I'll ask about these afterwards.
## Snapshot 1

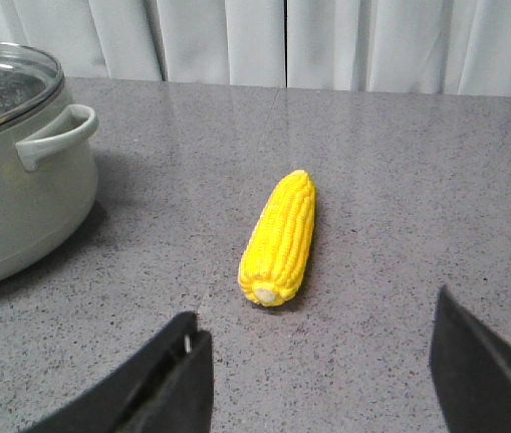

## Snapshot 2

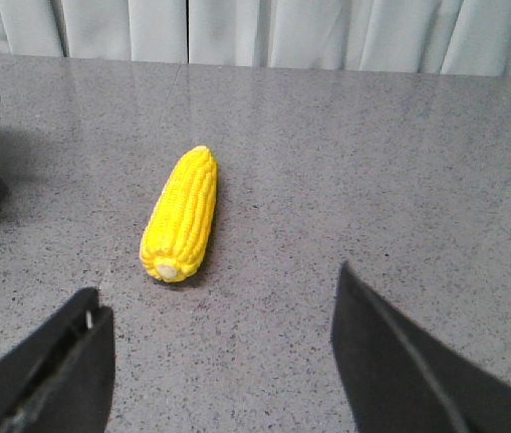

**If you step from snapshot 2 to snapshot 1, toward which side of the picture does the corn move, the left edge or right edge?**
right edge

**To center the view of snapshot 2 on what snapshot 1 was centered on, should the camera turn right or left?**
left

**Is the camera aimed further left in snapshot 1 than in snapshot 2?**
yes

